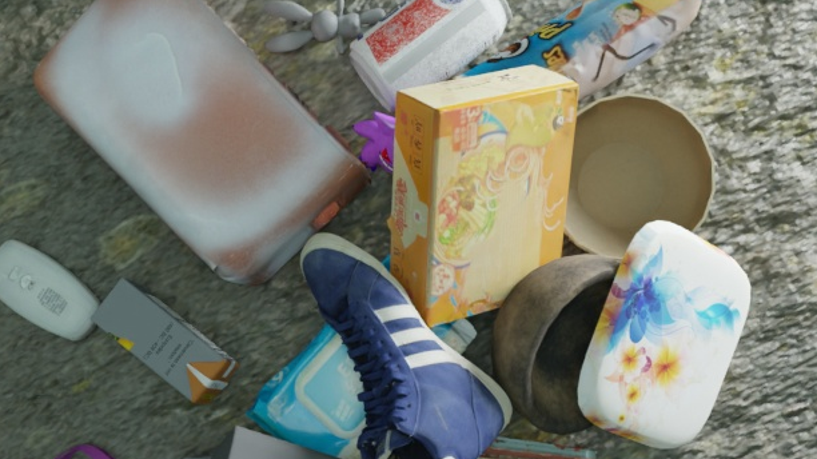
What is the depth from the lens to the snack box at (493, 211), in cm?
104.7
